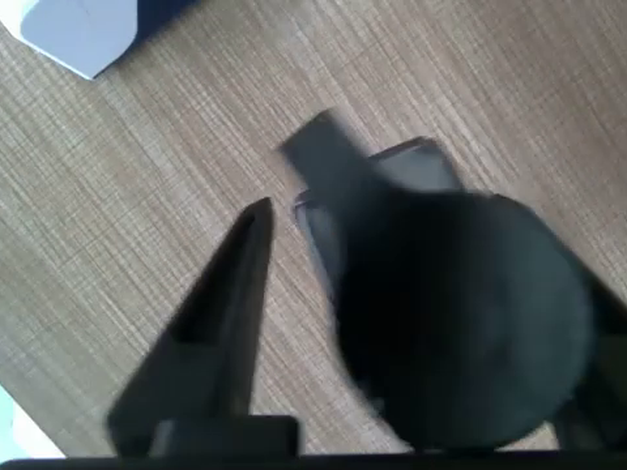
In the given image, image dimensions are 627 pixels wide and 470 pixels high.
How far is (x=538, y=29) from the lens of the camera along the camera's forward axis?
15.8 centimetres

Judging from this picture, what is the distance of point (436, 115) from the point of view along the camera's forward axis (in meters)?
0.164

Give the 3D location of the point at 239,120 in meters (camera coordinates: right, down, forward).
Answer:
(-0.028, -0.044, 0.168)

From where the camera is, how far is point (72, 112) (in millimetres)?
170

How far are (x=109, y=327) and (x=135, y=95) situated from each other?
0.305 ft

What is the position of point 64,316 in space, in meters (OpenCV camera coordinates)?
(-0.101, 0.033, 0.181)

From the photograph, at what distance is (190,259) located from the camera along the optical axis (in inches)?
6.92

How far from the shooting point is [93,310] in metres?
0.180

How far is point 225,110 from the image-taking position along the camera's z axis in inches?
6.59

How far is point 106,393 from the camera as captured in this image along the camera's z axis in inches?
7.28

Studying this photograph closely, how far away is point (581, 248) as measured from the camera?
6.63 inches

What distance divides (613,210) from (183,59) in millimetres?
181

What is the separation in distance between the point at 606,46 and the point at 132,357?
0.228 meters

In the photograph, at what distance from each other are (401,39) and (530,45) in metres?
0.051
